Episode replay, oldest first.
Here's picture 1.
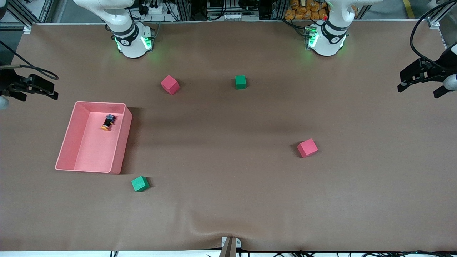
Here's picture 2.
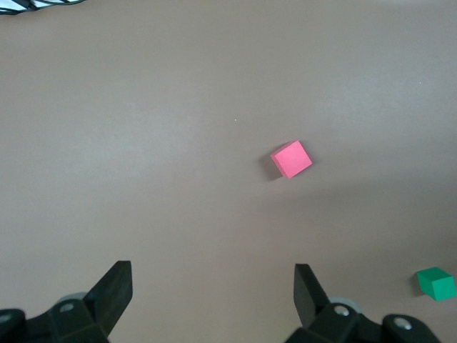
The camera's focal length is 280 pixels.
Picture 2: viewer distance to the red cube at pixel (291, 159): 58.6 centimeters
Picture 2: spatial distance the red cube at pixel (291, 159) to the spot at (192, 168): 22.6 centimeters
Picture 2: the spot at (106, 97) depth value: 62.6 centimeters
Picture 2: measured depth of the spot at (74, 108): 62.7 centimeters
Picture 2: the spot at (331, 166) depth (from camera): 64.7 centimeters
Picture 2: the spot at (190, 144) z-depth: 63.8 centimeters
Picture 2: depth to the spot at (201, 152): 64.1 centimeters
